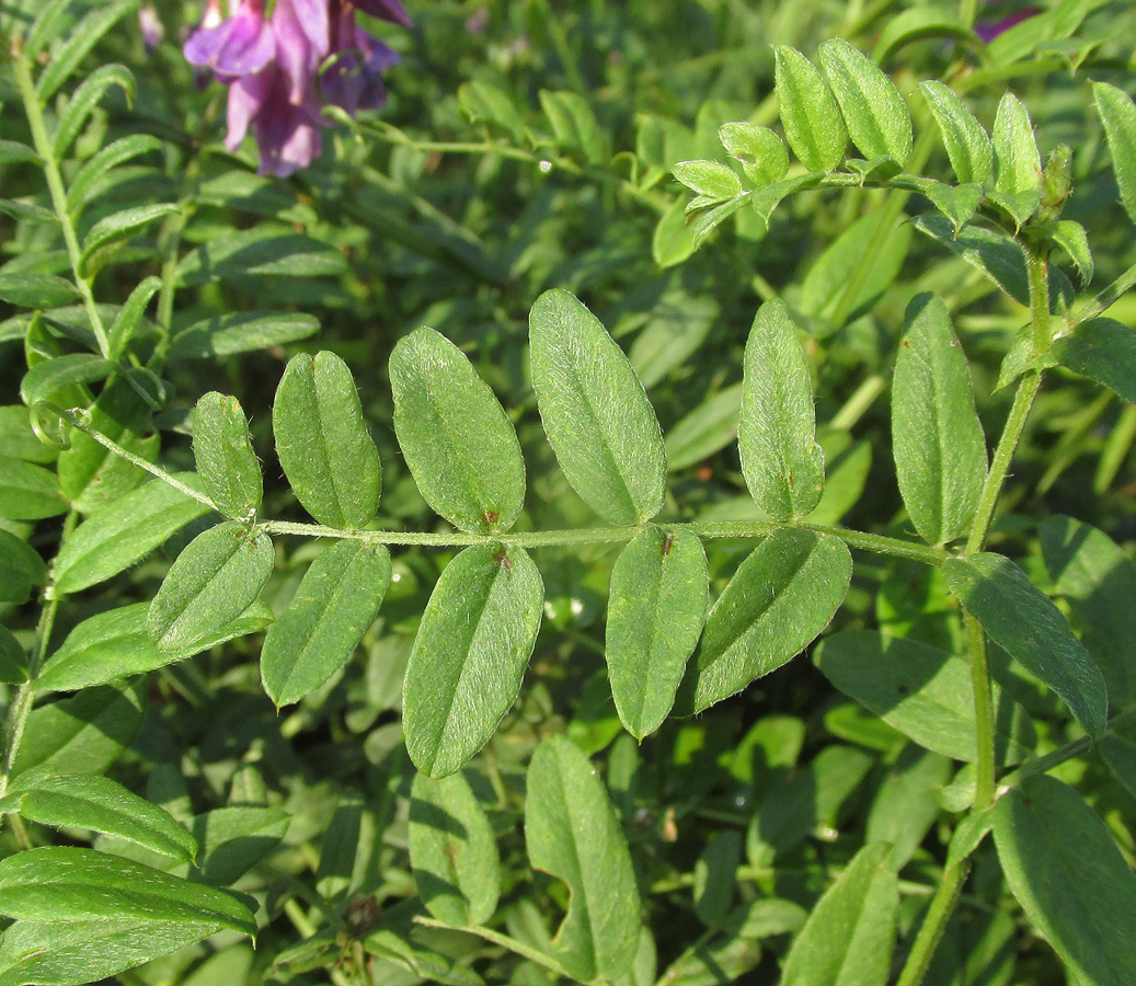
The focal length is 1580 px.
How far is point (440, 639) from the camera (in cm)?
14.5
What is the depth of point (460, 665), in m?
0.14
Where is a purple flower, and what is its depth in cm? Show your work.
Pixel: (274, 122)
Opposite edges: (241, 76), (305, 167)
Apparent size = sqrt((305 - 241)^2 + (167 - 76)^2) = 111 px
Physical size ≈ 1.4 cm
Depth = focal length * physical size / apparent size = 1580 * 1.4 / 111 = 19.9 cm
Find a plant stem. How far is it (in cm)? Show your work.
Pixel: (610, 536)
Opposite edges: (156, 473), (945, 553)
Apparent size = sqrt((945 - 156)^2 + (553 - 473)^2) = 793 px
Physical size ≈ 7.5 cm
Depth = focal length * physical size / apparent size = 1580 * 7.5 / 793 = 14.9 cm
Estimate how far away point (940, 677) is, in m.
0.17
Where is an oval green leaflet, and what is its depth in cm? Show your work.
Pixel: (934, 426)
Opposite edges: (924, 295), (947, 542)
Apparent size = sqrt((947 - 924)^2 + (542 - 295)^2) = 248 px
Physical size ≈ 2.5 cm
Depth = focal length * physical size / apparent size = 1580 * 2.5 / 248 = 15.9 cm
